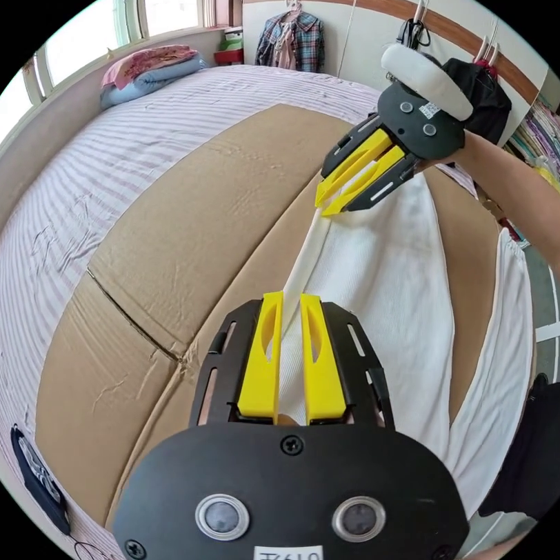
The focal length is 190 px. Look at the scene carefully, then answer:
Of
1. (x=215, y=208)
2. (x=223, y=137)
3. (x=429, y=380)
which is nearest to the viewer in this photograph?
(x=429, y=380)

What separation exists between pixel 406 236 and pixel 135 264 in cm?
41.4

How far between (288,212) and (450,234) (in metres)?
0.33

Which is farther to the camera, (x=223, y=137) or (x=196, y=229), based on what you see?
(x=223, y=137)

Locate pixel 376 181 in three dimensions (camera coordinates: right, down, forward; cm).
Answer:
(10.1, -10.7, 17.8)

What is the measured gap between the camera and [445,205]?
335mm

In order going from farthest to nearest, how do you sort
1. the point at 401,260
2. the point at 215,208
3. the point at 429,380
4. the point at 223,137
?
the point at 223,137
the point at 215,208
the point at 401,260
the point at 429,380

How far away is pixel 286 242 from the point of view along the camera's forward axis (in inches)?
10.31

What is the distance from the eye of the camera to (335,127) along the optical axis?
16.63 inches

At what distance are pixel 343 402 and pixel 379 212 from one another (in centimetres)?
28.9

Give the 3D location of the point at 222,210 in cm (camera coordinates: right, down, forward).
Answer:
(-8.8, -10.7, 28.3)

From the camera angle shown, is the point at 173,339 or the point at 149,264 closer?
the point at 173,339

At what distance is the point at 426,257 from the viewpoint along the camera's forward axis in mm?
248

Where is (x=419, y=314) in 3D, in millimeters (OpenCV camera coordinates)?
(186, 43, 215)

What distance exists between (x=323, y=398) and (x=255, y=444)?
0.03 metres

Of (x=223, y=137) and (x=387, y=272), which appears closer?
(x=387, y=272)

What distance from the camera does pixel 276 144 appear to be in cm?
36.3

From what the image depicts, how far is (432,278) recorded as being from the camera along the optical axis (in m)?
0.23

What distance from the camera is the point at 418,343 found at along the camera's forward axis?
20.3 cm

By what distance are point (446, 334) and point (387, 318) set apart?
10.4 centimetres

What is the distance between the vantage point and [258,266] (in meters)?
0.25

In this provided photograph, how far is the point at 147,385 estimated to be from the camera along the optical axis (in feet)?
0.61
